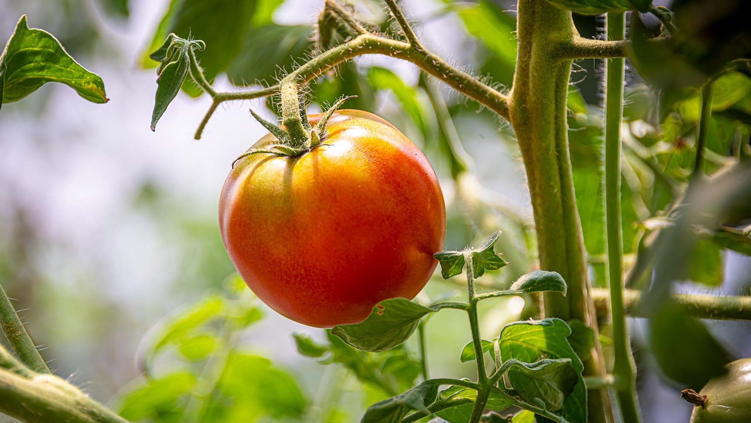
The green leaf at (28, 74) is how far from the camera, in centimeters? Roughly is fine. 26 centimeters.
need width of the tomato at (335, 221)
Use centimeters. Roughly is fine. 7 centimeters.
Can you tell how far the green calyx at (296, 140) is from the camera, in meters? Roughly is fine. 0.24 meters.
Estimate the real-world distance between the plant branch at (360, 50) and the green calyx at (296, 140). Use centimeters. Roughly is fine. 4 centimeters.
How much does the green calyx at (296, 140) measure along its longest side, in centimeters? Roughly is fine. 5 centimeters.
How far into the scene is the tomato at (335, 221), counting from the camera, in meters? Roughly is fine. 0.22 meters.
